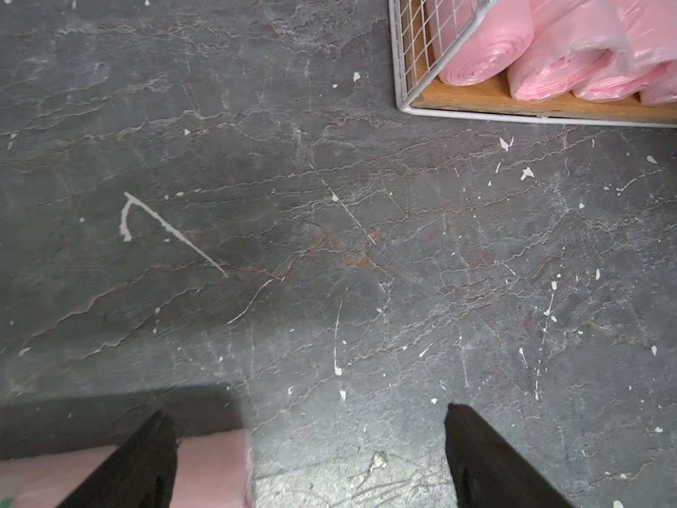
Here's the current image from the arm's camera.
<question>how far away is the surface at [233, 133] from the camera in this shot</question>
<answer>I'd say 19.6 centimeters.</answer>
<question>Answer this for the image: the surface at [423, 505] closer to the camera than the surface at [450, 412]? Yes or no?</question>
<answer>no</answer>
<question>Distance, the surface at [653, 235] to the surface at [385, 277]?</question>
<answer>The distance is about 21.0 centimeters.</answer>
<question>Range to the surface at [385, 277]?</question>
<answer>Looks like 21.0 centimeters.</answer>
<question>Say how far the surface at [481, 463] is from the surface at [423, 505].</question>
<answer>roughly 15.4 centimeters</answer>
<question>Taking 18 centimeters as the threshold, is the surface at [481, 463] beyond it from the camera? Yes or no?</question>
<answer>no</answer>
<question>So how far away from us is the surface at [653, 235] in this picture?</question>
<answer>It's about 26.7 centimeters away.</answer>
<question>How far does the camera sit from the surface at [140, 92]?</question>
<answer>About 18.5 centimeters from the camera.</answer>
